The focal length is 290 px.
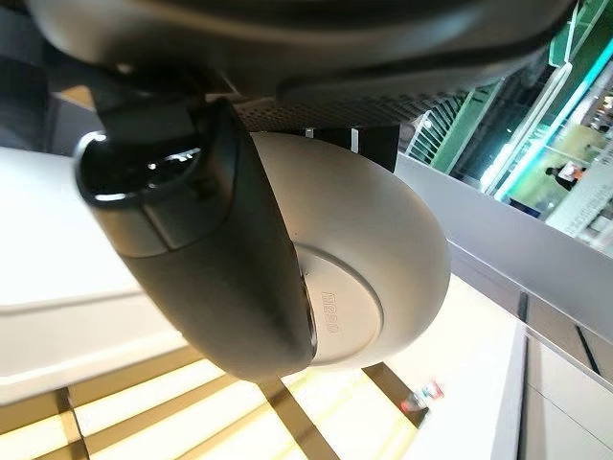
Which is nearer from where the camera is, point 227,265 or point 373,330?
point 227,265

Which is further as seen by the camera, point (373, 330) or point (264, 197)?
point (373, 330)

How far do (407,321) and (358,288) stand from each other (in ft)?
0.088

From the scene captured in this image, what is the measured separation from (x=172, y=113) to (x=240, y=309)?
0.133 feet

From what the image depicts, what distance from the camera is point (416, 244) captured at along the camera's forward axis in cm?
11.5

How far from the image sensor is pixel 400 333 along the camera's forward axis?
0.400 ft

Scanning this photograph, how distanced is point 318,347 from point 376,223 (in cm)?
6.6

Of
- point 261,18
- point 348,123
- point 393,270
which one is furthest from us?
point 393,270

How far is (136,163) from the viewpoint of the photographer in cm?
5.4

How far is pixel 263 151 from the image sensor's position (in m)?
0.103

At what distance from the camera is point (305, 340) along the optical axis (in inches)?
3.42

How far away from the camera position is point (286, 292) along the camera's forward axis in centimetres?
7.3

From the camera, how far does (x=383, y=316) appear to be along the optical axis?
118mm

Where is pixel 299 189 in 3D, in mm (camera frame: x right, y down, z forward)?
(-2, -18, 104)

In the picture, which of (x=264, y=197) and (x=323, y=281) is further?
(x=323, y=281)

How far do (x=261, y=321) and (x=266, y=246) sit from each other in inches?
0.74

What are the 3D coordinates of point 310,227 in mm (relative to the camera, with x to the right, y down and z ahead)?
(2, -5, 107)

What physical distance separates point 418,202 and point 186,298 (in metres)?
0.094

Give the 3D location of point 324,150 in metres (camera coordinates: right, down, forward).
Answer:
(0.007, -0.033, 0.109)

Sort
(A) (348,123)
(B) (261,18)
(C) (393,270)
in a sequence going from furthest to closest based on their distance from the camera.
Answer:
(C) (393,270) → (A) (348,123) → (B) (261,18)

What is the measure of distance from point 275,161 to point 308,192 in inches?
0.63

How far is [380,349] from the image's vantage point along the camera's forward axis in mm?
126

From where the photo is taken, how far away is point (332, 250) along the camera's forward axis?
0.108 meters
